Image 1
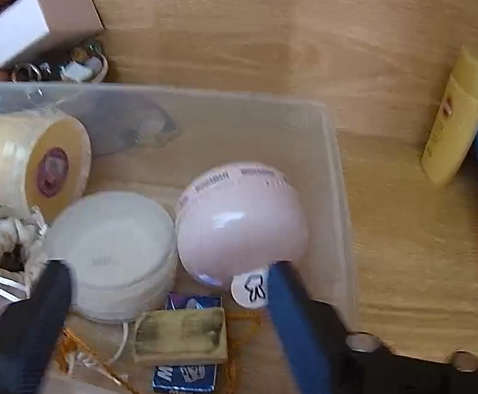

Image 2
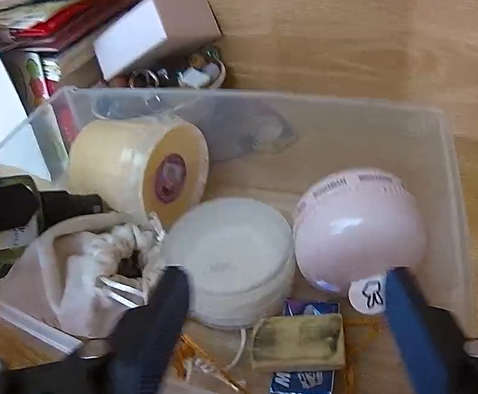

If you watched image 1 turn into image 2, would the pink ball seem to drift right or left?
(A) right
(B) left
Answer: (A)
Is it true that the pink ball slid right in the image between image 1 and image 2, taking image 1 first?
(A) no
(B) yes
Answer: (B)
